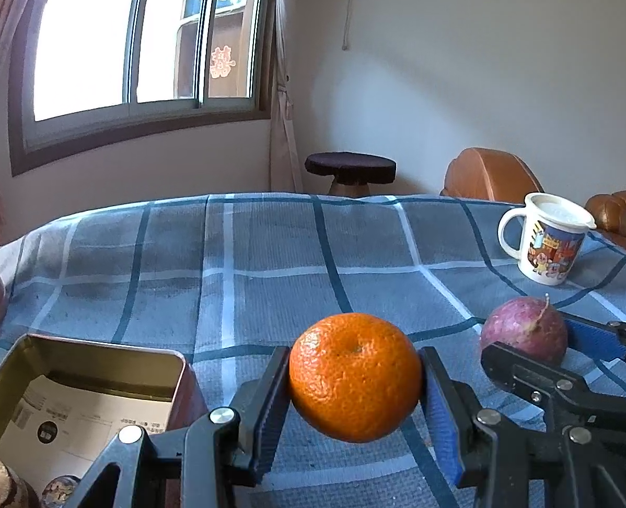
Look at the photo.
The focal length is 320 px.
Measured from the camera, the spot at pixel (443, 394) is 0.08 m away.
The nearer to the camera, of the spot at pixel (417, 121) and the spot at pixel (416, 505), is the spot at pixel (416, 505).
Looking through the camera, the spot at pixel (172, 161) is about 1.45 m away.
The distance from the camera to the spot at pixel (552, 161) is 1.90 m.
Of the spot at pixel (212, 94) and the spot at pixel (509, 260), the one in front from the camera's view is the spot at pixel (509, 260).
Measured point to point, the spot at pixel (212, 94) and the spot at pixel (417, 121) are 1.49 m apart.
